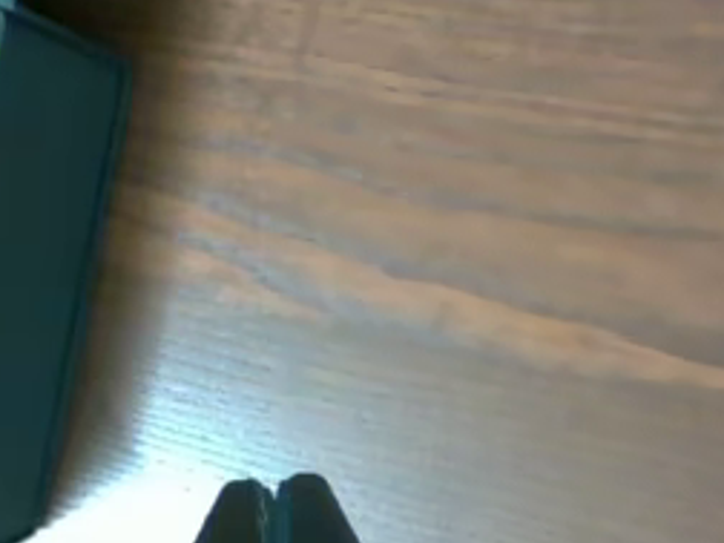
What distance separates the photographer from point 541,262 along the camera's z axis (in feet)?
1.024

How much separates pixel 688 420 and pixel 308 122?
0.156 metres

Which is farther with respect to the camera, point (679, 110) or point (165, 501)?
point (165, 501)

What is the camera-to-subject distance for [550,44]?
312 mm

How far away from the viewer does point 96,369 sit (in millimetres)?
342

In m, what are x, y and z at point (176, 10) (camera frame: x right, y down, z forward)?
(-0.069, -0.098, 0.338)

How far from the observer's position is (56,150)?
0.302 meters

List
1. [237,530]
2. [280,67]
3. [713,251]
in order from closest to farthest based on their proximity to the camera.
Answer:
[237,530] < [713,251] < [280,67]

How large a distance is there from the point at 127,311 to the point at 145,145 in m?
0.062

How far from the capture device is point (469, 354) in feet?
1.037

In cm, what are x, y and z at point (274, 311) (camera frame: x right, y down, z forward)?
(-3.2, 1.4, 32.9)

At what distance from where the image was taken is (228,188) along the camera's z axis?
0.333 m

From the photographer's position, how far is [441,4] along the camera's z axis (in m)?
0.320

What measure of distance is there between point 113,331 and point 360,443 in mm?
100

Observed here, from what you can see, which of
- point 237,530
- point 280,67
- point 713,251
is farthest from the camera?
point 280,67

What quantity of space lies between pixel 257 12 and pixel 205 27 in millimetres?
20

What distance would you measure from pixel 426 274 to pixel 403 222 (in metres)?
0.019

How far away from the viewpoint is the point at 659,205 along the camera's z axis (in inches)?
12.02

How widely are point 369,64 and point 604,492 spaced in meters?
0.160

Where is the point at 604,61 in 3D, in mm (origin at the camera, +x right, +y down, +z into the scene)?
(78, -69, 309)

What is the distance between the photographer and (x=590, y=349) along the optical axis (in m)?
0.309

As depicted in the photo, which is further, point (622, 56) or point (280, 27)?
point (280, 27)
